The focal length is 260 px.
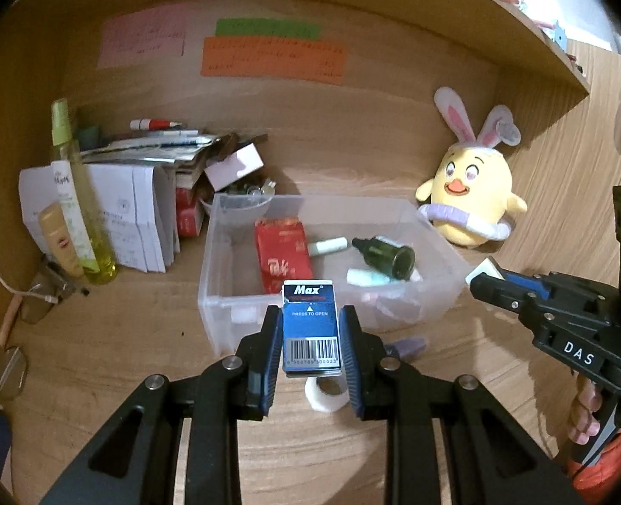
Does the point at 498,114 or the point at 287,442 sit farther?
the point at 498,114

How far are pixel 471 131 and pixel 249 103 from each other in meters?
0.376

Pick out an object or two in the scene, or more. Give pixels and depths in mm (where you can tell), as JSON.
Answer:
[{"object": "pale green tube", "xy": [329, 246], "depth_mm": 338}, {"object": "yellow spray bottle", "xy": [75, 195]}, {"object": "yellow plush chick", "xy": [474, 195], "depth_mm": 339}, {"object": "small blue box", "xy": [310, 326], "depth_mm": 121}, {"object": "desk", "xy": [143, 335], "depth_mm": 211}, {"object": "red packet", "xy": [285, 250], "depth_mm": 287}]

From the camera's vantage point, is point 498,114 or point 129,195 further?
point 498,114

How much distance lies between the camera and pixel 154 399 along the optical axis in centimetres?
5.6

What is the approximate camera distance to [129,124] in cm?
29.0

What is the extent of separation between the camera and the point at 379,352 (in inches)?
3.33

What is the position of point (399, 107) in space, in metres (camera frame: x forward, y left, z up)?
(0.369, -0.148, 0.241)

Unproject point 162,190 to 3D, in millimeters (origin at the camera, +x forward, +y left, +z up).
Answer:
(243, 160, 66)

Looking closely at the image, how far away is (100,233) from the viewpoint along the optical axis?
232 millimetres

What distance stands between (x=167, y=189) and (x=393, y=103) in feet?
1.183

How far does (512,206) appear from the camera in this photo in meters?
0.311

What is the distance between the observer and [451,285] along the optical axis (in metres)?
0.231

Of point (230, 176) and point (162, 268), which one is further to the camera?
point (230, 176)

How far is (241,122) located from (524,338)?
0.512 meters

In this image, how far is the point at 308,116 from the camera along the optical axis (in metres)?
0.358

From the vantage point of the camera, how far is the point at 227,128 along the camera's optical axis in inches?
13.51

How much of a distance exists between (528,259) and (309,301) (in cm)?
43.8
